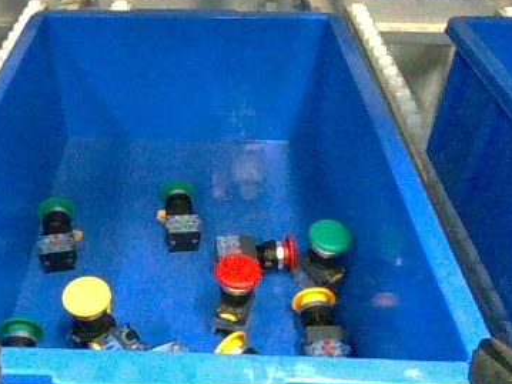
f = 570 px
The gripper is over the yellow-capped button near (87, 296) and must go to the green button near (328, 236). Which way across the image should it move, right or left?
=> Right
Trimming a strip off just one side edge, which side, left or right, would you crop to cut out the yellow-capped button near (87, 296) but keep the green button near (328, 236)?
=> Left
